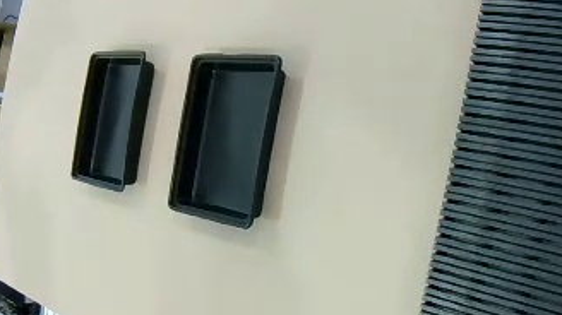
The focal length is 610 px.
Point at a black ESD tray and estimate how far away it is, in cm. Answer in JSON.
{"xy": [233, 91], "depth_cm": 70.4}
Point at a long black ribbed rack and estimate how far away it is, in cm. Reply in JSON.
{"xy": [547, 206], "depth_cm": 49.7}
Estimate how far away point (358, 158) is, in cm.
61.7
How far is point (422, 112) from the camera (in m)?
0.58
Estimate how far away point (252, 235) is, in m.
0.69
